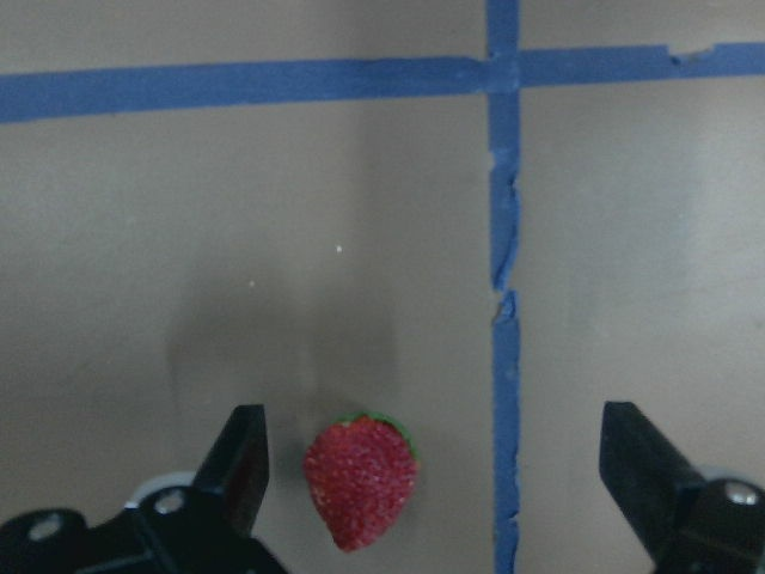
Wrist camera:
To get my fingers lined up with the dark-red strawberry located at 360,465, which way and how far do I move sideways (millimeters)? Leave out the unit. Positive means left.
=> 20
